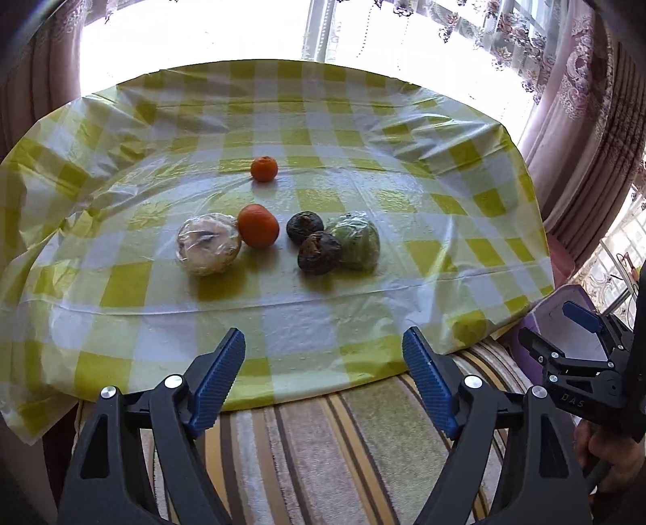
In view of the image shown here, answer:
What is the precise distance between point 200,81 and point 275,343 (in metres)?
0.579

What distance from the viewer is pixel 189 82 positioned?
1.265 ft

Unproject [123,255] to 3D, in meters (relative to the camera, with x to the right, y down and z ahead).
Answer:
(-0.224, -0.014, 0.211)

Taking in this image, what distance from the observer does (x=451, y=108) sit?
0.446 meters

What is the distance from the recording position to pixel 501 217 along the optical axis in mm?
381

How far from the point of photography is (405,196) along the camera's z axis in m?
0.363

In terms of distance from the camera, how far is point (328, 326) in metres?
0.203

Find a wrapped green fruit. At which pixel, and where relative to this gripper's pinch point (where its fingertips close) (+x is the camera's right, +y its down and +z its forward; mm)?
(357,242), offset (31, -59, 101)

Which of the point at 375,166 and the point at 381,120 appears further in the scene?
the point at 381,120

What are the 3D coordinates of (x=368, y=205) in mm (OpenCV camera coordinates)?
(58, -84, 326)

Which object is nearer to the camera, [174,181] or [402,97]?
[174,181]

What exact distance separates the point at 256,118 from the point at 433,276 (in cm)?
45.9

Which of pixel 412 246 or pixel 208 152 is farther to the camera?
pixel 208 152

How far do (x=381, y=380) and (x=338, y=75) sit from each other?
25.35 inches

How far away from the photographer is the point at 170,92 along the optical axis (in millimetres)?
377

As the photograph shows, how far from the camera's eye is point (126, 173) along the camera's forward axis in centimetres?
30.9

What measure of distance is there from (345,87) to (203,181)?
434mm

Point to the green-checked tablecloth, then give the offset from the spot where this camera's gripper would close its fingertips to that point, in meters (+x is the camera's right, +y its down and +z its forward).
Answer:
(323, 315), offset (-0.001, 0.006, 0.079)

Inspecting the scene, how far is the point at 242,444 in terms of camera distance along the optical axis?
0.125 metres
